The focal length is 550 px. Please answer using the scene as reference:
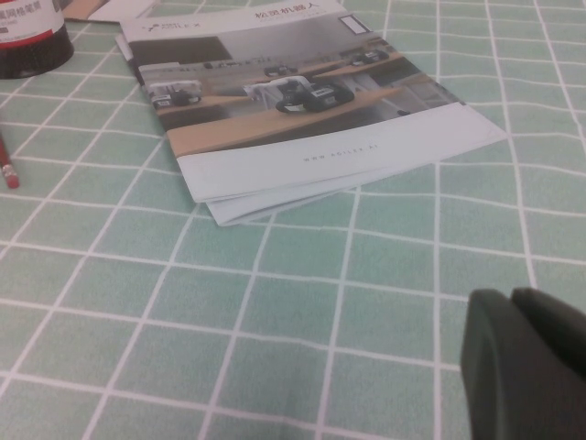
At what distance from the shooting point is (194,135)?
38.3 centimetres

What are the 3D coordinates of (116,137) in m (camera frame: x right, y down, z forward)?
(-0.122, -0.064, 0.402)

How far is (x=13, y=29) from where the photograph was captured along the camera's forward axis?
0.451m

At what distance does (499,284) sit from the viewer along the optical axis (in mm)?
286

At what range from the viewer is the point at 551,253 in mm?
300

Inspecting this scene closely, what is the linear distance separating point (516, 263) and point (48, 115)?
349 millimetres

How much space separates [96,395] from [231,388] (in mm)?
60

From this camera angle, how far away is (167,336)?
0.886 feet

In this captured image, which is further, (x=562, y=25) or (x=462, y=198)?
(x=562, y=25)

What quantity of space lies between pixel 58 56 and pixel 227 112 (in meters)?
0.185

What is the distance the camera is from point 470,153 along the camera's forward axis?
0.369 m

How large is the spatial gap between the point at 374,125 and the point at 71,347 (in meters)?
0.247

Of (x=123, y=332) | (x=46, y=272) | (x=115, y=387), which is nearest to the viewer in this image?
(x=115, y=387)

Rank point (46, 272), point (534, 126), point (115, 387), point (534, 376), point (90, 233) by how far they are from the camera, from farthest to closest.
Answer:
point (534, 126), point (90, 233), point (46, 272), point (115, 387), point (534, 376)

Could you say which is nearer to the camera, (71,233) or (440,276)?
(440,276)

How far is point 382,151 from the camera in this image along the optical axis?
37.2 cm

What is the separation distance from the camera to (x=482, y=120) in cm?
39.6

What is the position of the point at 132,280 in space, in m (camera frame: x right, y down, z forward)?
(-0.083, 0.029, 0.298)

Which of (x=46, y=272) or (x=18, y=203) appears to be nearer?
(x=46, y=272)

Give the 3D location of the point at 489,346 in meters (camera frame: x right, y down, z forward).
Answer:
(0.034, 0.020, 0.093)

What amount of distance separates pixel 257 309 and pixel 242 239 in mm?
52

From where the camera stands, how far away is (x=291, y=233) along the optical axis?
320 millimetres

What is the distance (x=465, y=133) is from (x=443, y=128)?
0.59 inches
